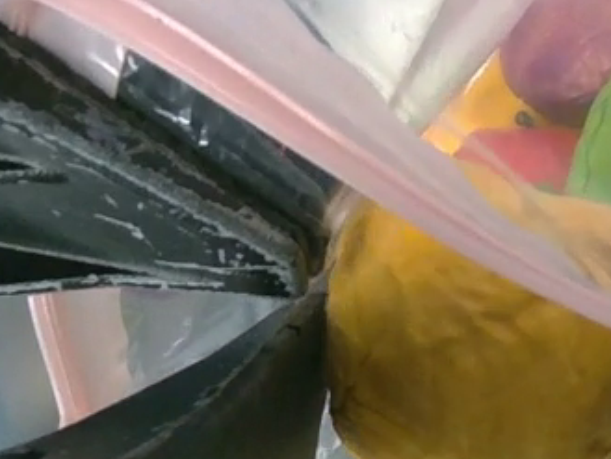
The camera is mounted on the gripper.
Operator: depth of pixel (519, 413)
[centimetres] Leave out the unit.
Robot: 11.6
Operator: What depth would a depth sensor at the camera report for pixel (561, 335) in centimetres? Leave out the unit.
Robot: 11.2
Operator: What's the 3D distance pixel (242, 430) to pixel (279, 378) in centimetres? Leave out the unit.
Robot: 1.6
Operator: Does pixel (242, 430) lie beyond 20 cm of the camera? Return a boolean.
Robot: False
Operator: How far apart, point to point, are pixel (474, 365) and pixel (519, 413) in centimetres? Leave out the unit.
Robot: 1.0
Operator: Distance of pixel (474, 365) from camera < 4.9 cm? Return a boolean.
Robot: False
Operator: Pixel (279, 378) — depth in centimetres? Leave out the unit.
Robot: 11.7
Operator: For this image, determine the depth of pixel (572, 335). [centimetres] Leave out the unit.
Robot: 11.2
